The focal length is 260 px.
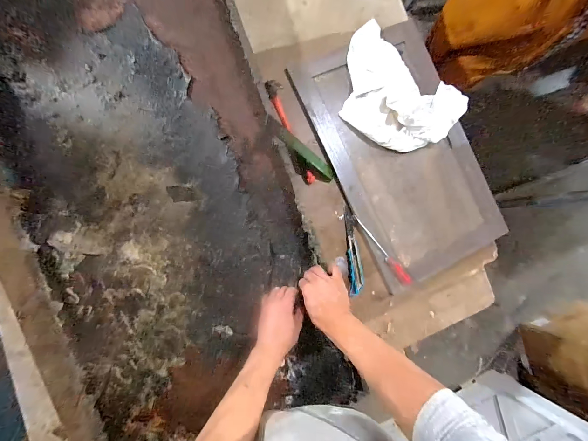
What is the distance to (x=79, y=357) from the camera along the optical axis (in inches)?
21.81

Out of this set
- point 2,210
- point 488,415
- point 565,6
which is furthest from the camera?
point 488,415

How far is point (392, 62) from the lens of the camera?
2.172 ft

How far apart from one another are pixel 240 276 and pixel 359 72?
592 millimetres

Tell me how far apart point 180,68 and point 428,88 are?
2.104 feet

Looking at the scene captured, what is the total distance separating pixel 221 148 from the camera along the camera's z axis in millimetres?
603

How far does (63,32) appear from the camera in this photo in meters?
0.567

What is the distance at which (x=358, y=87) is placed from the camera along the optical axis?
662 mm

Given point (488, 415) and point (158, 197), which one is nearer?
point (158, 197)

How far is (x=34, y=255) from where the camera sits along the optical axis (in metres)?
0.545

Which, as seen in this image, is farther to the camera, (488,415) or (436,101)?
(488,415)

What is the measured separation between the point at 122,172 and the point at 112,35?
30.2cm

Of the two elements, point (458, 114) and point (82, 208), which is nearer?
point (82, 208)

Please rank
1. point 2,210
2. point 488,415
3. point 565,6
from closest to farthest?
point 2,210 → point 565,6 → point 488,415

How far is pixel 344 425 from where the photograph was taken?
0.440 metres

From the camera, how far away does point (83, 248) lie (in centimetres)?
58.2

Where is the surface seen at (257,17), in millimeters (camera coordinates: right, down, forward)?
(-91, -510, 652)

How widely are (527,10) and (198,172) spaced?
910 mm

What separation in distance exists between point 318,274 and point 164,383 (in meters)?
0.442

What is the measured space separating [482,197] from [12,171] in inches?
44.02

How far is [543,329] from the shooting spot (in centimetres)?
136.1

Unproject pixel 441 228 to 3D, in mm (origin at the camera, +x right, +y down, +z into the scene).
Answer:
(409, 21, 720)

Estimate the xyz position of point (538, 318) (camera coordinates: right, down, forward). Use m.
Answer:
(1.302, 0.521, 1.377)
